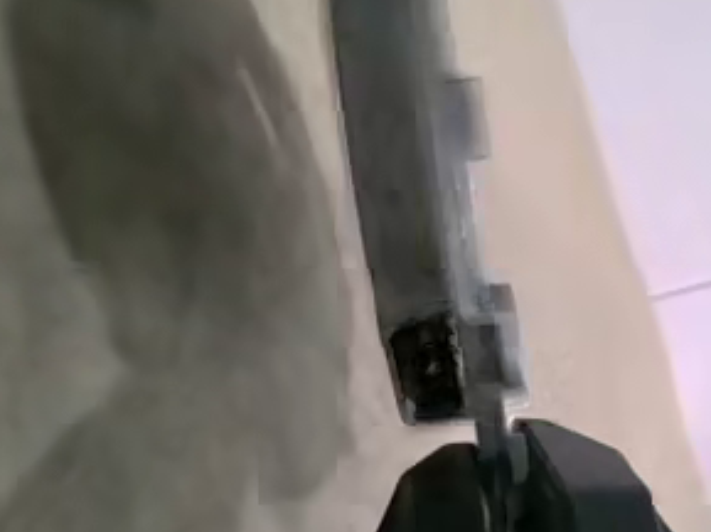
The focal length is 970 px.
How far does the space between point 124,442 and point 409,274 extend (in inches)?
1.37

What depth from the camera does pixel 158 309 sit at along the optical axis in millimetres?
114

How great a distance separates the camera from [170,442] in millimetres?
109

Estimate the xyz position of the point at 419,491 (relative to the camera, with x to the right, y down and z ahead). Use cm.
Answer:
(0.5, 1.9, 8.1)

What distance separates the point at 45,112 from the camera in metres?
0.107

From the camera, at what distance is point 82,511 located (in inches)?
3.69

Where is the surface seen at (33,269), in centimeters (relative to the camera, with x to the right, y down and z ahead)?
(-3.2, 0.1, 9.9)

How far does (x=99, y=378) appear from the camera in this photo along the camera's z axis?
0.335 feet

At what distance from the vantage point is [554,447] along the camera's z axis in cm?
8.6

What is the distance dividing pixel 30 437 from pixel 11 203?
0.078ft

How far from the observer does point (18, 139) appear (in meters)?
0.103

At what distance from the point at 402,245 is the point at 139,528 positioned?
4.0 centimetres

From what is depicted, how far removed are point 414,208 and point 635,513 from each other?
40 millimetres

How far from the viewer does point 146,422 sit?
0.349 ft

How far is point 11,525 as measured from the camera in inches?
3.39

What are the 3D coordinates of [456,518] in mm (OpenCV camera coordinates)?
(8, 21, 77)
